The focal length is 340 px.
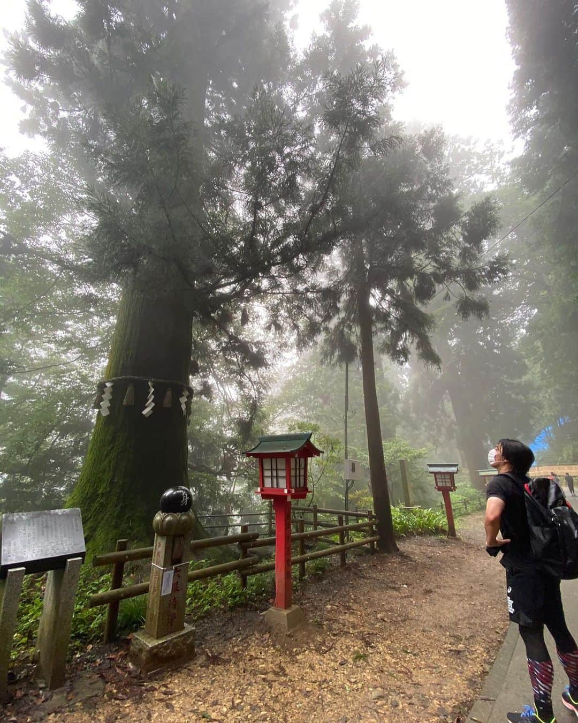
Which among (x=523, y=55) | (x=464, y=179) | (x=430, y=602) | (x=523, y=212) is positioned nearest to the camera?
(x=430, y=602)

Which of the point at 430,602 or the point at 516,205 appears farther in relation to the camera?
the point at 516,205

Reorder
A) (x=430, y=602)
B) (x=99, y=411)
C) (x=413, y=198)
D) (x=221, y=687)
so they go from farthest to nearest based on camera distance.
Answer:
(x=413, y=198) > (x=99, y=411) > (x=430, y=602) > (x=221, y=687)

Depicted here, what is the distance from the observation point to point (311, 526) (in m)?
9.46

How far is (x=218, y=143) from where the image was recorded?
6.93 meters

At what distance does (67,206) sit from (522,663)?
1688 centimetres

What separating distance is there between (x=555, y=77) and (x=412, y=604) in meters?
21.8

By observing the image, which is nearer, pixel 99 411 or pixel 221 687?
pixel 221 687

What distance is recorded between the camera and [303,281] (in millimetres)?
6867

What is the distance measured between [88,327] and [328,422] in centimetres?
1367

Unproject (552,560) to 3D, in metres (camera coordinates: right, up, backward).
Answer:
(1.61, -1.22, -2.05)

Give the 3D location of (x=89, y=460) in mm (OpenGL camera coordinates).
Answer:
(-3270, -1620, -5508)

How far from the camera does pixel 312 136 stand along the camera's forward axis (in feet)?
15.9

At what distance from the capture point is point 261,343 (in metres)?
8.36

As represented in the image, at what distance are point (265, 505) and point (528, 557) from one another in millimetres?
14926

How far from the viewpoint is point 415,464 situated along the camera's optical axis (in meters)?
17.7

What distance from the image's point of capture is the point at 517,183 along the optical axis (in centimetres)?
2119

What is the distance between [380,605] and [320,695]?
2.12 m

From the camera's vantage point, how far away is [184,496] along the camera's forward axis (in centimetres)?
305

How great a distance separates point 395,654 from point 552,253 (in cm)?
2141

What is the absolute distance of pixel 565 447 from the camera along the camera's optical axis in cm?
2453

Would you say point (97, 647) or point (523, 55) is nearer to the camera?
point (97, 647)

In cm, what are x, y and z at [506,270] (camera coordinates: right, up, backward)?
(487, 205, -753)
